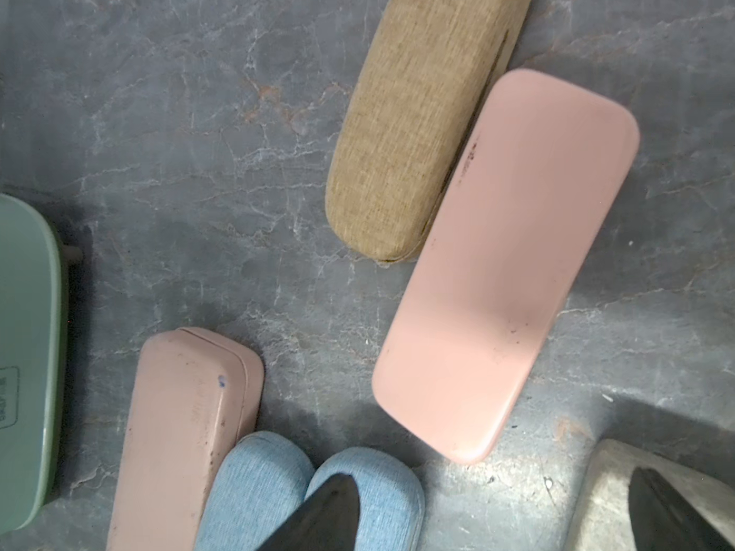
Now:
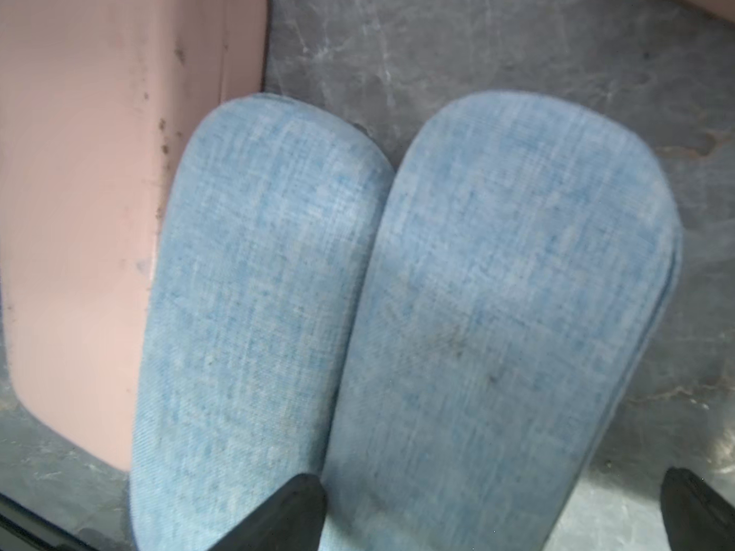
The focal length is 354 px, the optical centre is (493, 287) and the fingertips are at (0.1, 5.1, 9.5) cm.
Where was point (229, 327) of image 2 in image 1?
out of view
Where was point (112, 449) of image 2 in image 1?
out of view
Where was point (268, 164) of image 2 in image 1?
[253, 483]
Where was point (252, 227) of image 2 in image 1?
[244, 510]
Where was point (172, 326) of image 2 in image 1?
out of view
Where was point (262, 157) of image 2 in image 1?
[251, 479]
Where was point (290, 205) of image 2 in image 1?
[260, 502]
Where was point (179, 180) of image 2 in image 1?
[217, 481]
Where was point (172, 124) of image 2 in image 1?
[216, 451]
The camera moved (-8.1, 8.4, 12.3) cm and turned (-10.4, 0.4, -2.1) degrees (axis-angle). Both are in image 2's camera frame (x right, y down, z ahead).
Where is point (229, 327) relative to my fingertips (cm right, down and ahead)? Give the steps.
In image 1: out of view, so can't triangulate
Depth by eye ≈ 8.7 cm
Right of the camera = (x − centre x) × depth ÷ focal length = (229 − 493) × 8.7 ÷ 354 = -6.5 cm
Down from the camera = (y − centre y) × depth ÷ focal length = (327 − 287) × 8.7 ÷ 354 = 1.0 cm
From the fingertips = (right, down, depth) − fingertips = (-6.5, 1.0, 8.7) − (0.1, 5.1, 9.5) = (-6.6, -4.1, -0.8) cm
Would closing now pinch that exact spot? no
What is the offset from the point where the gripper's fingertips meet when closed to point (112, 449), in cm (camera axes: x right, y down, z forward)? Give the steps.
In image 1: out of view, so can't triangulate
Depth by eye ≈ 12.2 cm
Right of the camera ≈ -13.2 cm
Down from the camera ≈ 5.2 cm
From the fingertips = (right, down, depth) − fingertips = (-13.2, 5.2, 12.2) − (0.1, 5.1, 9.5) = (-13.3, 0.1, 2.7) cm
Would closing now pinch that exact spot? no
